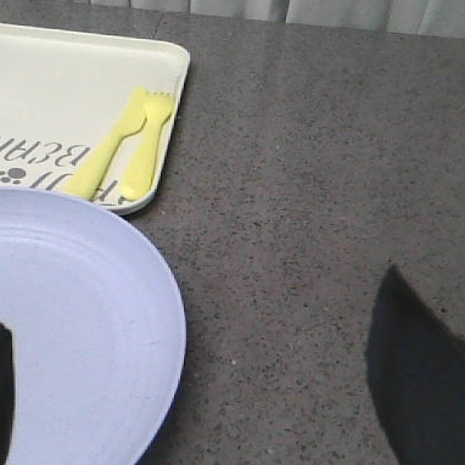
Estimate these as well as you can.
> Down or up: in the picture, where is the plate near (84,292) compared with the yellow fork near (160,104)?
down
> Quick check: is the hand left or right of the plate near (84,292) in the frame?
right
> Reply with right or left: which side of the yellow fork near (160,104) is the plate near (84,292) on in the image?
left
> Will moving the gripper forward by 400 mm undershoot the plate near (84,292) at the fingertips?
no
